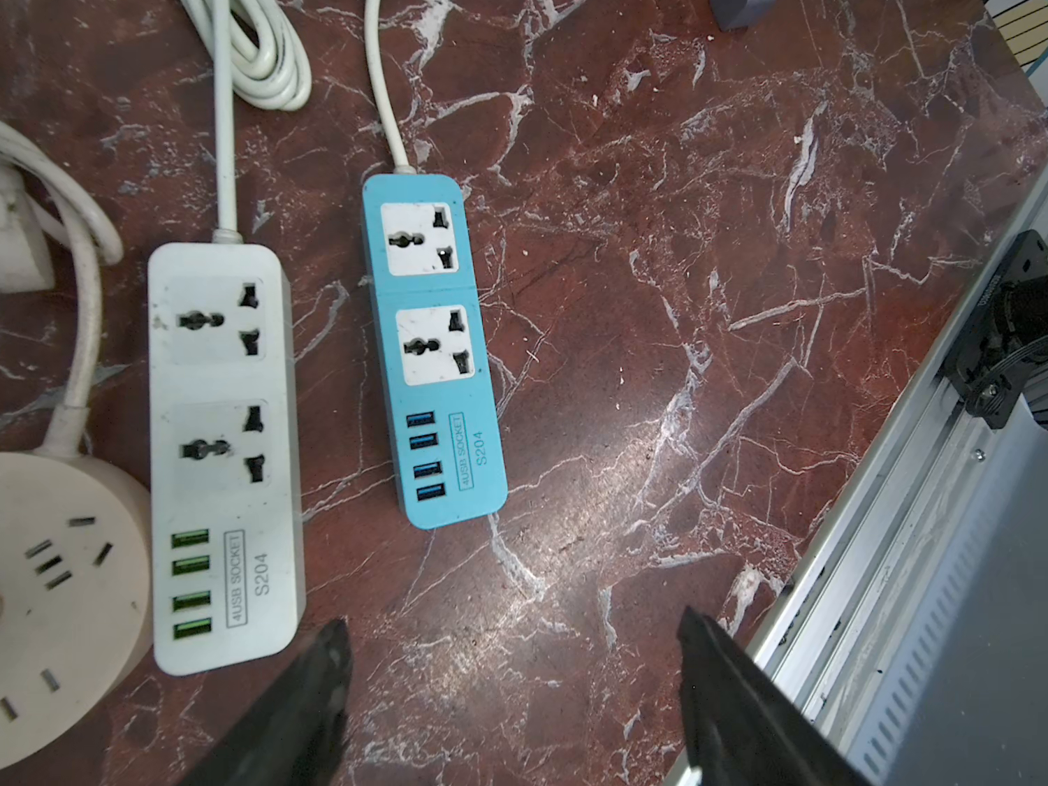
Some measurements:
**Question:** In the camera's image, would moving the blue power strip seen at [418, 254] straight to the left head it toward the white power strip seen at [228, 548]?
A. yes
B. no
**Answer:** A.

**Question:** If tape were laid horizontally from the left edge of the picture, which would it reach only using more tape, the white power strip seen at [228, 548] or the blue power strip seen at [418, 254]?
A. the blue power strip
B. the white power strip
**Answer:** A.

